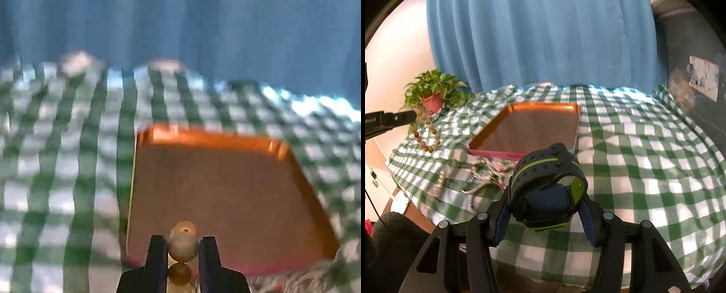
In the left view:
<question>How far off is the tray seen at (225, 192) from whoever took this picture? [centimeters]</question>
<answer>The z-distance from the camera to the tray seen at (225, 192) is 40.4 cm.</answer>
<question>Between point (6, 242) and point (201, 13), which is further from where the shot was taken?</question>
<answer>Of the pair point (201, 13) and point (6, 242), the one farther out is point (201, 13).</answer>
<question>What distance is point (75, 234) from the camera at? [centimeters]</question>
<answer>The camera sees point (75, 234) at a depth of 30.7 cm.</answer>
